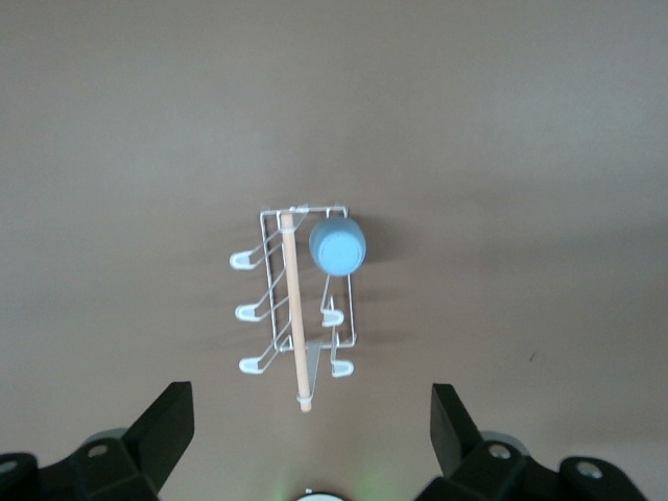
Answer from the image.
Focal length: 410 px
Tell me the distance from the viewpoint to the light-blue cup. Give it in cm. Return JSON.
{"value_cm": 47.4}

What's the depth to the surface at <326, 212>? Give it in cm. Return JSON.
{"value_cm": 62.8}

